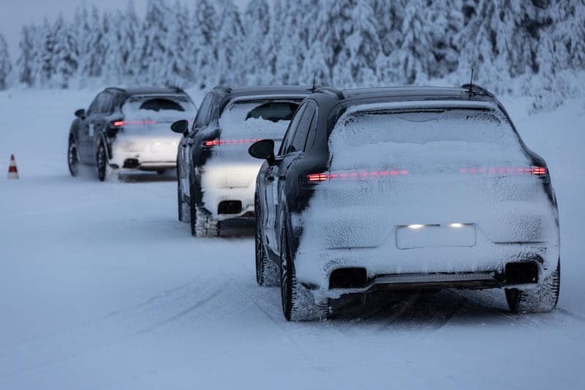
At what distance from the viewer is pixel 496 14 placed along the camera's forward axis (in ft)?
198

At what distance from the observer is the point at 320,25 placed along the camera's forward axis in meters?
72.2

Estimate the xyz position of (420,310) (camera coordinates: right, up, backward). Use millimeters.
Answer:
(943, -851, -8789)

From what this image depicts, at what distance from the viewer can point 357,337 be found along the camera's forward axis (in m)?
7.69

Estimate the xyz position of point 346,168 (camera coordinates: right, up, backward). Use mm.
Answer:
(357, 175, -7832)

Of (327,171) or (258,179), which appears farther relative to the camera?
(258,179)

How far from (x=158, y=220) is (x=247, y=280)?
19.7 feet

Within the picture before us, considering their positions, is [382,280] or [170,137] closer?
[382,280]

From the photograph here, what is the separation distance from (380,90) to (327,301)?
5.44 ft

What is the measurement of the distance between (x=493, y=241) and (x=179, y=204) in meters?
8.98

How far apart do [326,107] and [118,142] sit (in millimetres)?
15078

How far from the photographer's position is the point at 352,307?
903 cm

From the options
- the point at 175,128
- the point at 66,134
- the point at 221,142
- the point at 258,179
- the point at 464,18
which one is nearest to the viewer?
the point at 258,179

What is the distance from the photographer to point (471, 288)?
7.92 m

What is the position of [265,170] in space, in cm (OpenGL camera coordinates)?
(-24, 21, -1028)

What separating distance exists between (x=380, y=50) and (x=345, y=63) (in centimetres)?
228

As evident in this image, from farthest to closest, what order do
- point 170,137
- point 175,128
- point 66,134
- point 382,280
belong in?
point 66,134 → point 170,137 → point 175,128 → point 382,280

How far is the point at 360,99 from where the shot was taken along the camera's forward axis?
845 cm

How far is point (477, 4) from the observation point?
68.4m

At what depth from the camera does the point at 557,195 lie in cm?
1677

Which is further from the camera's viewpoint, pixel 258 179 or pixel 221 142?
pixel 221 142

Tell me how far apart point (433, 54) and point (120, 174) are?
5004 cm

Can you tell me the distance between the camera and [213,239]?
14.2 meters
